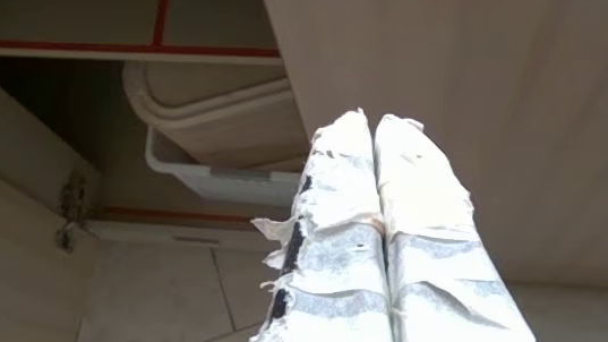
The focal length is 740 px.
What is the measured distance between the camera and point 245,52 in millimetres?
734

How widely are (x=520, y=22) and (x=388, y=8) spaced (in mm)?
70

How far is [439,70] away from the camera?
454mm

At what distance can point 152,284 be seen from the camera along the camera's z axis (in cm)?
115.8

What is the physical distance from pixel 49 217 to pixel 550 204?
0.646 m

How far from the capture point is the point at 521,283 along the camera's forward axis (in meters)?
1.087

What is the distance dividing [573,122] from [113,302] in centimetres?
84.2

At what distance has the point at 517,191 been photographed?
675 millimetres

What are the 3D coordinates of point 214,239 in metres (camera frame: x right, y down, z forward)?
(-0.135, 0.104, 1.120)

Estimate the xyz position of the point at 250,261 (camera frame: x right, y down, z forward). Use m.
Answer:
(-0.083, 0.141, 1.155)

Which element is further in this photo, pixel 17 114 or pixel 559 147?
pixel 17 114

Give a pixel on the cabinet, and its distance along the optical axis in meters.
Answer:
(37, 2), 0.772 meters

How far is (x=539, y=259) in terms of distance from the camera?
93.2cm

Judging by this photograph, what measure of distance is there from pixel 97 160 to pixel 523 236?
637mm

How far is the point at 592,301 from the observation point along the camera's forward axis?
1.075m

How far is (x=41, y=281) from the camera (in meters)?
0.993
